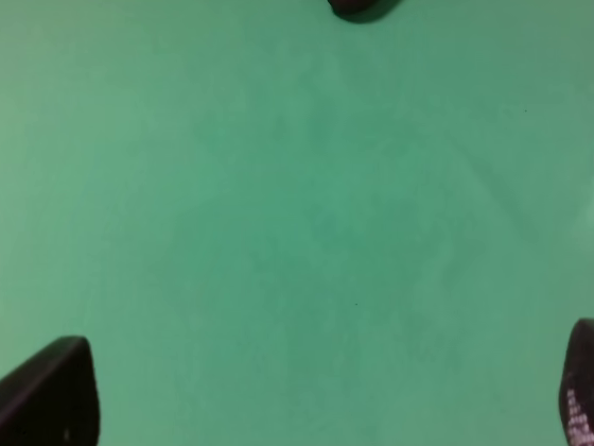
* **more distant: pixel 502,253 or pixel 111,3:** Pixel 111,3.
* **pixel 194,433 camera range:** 33.7 centimeters.
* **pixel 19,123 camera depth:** 44.3 centimeters.
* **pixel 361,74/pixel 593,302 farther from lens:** Pixel 361,74.
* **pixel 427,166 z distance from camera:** 42.6 centimeters.
